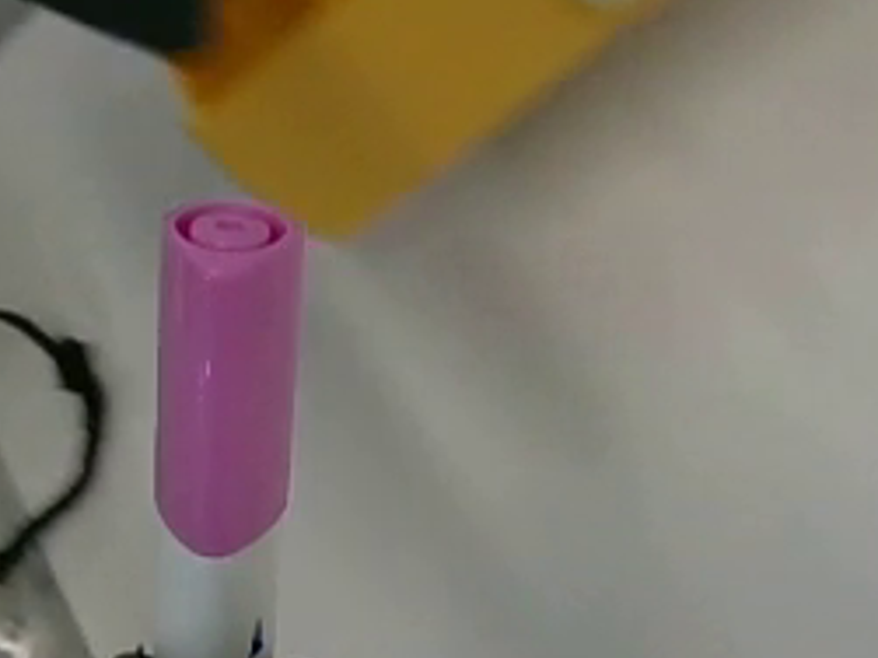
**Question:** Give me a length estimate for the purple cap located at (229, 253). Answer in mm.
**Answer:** 33

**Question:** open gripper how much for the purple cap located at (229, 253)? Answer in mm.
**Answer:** 12

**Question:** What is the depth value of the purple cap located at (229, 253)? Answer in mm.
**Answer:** 112

